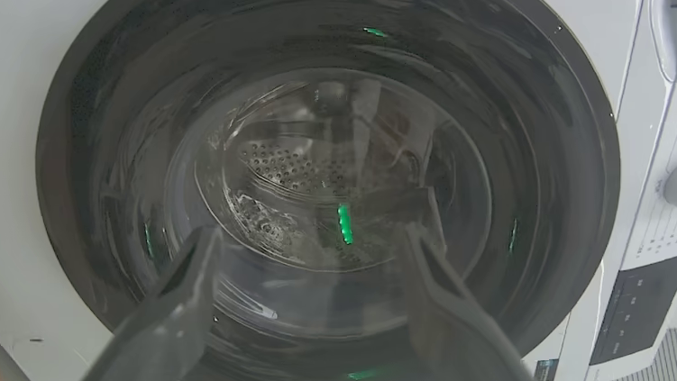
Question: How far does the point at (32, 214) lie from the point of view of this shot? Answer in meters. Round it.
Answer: 0.44

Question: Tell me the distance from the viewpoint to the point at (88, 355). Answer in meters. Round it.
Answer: 0.53

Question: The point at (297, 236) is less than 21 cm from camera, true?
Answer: no

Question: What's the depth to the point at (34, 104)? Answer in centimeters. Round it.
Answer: 38

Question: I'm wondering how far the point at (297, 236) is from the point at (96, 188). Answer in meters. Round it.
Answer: 0.21

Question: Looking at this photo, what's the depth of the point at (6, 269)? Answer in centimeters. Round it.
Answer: 48

